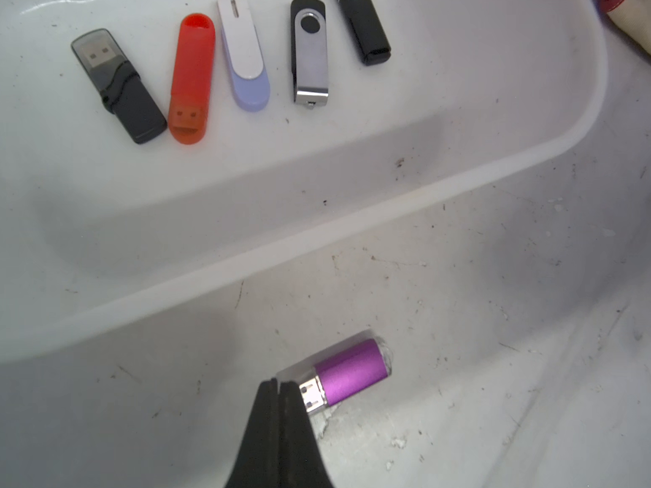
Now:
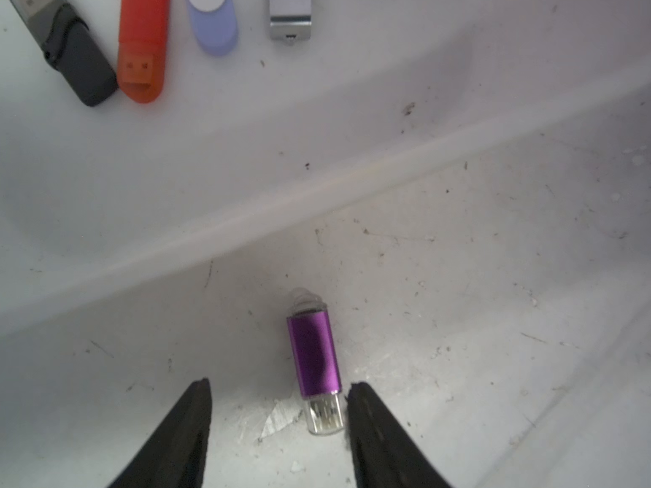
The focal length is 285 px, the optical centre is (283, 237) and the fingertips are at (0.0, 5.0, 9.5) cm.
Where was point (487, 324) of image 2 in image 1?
[473, 336]
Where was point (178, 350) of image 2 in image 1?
[207, 371]
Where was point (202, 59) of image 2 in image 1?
[238, 113]
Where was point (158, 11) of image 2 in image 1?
[206, 74]
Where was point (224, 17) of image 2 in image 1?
[260, 84]
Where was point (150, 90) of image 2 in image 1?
[195, 134]
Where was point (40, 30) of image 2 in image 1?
[101, 79]
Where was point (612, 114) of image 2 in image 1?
[537, 174]
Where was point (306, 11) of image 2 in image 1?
[324, 85]
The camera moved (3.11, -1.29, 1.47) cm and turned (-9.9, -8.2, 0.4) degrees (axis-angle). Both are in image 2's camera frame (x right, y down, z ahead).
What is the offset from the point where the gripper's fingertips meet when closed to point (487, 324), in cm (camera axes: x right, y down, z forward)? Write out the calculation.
In image 1: (473, 336)
Lens distortion: small
Without the rotation = (473, 336) rotated by (9.9, 8.2, -0.4) degrees = (528, 290)
Shift in x = 528 - 487 = 41 px
Pixels from centre = 528 - 283 = 245 px
Depth = (focal length * move right - pixels from centre * move ahead) / shift = (285 * 3.11 - 245 * 1.47) / 41 = (886.35 - 360.15) / 41 = 526.2 / 41 = 12.8 cm
Right of the camera ~ 9.2 cm
Down from the camera ~ 3.7 cm
Offset = (right, down, depth) - fingertips = (9.2, 3.7, 12.8) - (0.0, 5.0, 9.5) = (9.2, -1.3, 3.3) cm
Between the fingers? no
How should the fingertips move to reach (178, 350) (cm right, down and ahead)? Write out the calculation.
In image 1: (207, 371)
Lens distortion: small
Without the rotation = (207, 371) rotated by (9.9, 8.2, -0.4) degrees = (253, 313)
Shift in x = 253 - 178 = 75 px
Pixels from centre = 253 - 283 = -30 px
Depth = (focal length * move right - pixels from centre * move ahead) / shift = (285 * 3.11 - (-30) * 1.47) / 75 = (886.35 - (-44.1)) / 75 = 930.45 / 75 = 12.4 cm
Right of the camera ~ -4.6 cm
Down from the camera ~ 4.6 cm
Offset = (right, down, depth) - fingertips = (-4.6, 4.6, 12.4) - (0.0, 5.0, 9.5) = (-4.6, -0.4, 2.9) cm
Between the fingers? no
